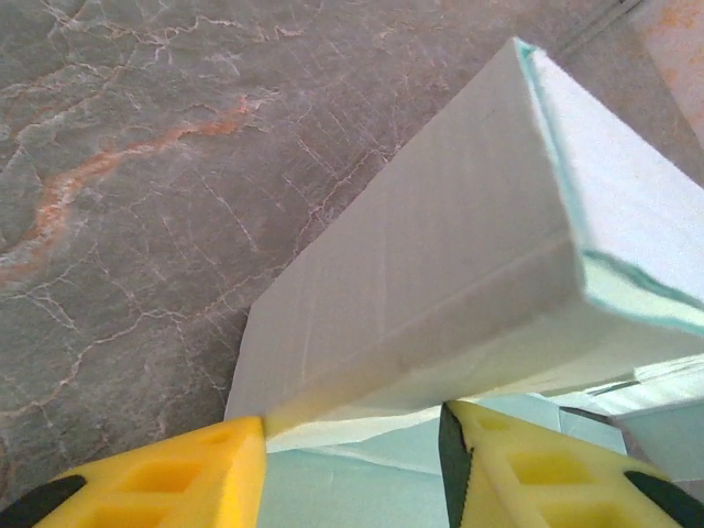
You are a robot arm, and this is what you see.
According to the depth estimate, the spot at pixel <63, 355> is 104 millimetres from the camera.
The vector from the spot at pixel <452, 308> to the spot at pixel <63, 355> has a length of 96 millimetres.
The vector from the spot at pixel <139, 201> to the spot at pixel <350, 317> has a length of 84 millimetres.
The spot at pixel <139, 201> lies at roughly 127 millimetres from the camera.
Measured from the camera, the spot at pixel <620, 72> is 442 millimetres away.
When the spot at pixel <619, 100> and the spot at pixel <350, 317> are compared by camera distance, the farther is the spot at pixel <619, 100>.
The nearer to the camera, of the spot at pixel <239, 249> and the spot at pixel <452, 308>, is the spot at pixel <452, 308>.
